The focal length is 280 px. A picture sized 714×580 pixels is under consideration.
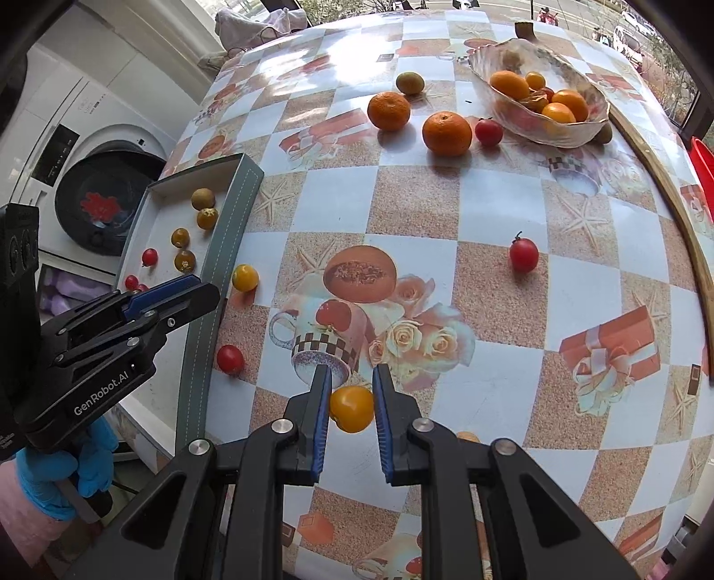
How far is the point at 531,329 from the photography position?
144mm

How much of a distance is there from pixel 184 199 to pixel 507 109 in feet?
1.181

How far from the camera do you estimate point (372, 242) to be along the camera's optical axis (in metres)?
0.192

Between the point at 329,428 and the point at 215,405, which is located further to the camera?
the point at 215,405

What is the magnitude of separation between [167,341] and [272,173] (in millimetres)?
207

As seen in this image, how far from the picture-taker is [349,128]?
222 mm

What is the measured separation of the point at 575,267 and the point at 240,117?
41.7 centimetres

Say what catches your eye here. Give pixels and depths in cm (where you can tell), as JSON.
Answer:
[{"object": "washing machine", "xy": [89, 179]}, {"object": "yellow tomato", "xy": [351, 409], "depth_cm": 11.3}]

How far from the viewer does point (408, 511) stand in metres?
0.145

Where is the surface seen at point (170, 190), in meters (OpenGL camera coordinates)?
(-0.247, 0.158, -0.294)

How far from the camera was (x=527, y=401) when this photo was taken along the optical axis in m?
0.136

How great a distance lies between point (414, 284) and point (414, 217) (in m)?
0.049

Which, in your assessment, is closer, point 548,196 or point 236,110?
point 548,196

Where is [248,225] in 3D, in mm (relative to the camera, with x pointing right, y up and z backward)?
(-95, 75, -238)

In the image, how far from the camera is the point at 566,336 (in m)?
0.134

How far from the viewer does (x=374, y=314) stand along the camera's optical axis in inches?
7.13

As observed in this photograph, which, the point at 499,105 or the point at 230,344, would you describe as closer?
the point at 499,105

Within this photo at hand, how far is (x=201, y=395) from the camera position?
0.683 feet
